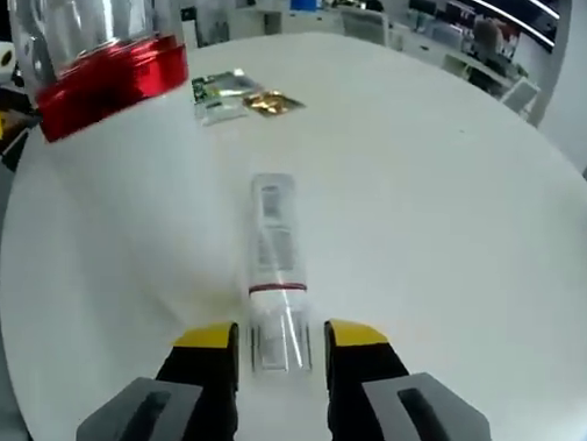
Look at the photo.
Input: Judging from the image, how far is point (305, 63) from point (209, 112)? Report lengths in inches.
Output: 11.1
Input: Estimate depth: point (352, 275). Report lengths in inches.
Output: 5.9
Input: Can you tell how far point (422, 56) is from the camera? Report lengths in inches.
Output: 61.3
Input: distance from camera to point (437, 220)? Report lengths in inches.
Output: 7.2
Input: From where this photo was taken, how far away is point (216, 65)? Report lengths in inches.
Output: 16.5
Input: Give me the range from the camera to point (201, 144). Report lengths in inches.
Output: 9.0
